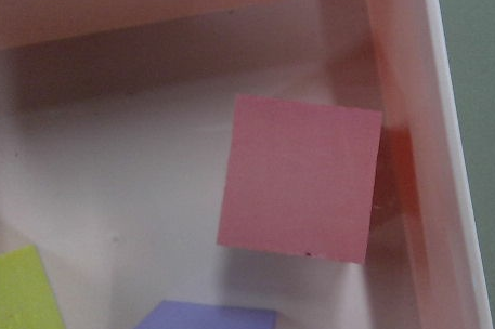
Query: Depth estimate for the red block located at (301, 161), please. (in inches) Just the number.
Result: 8.0
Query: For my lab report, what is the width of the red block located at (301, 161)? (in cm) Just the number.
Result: 6.0
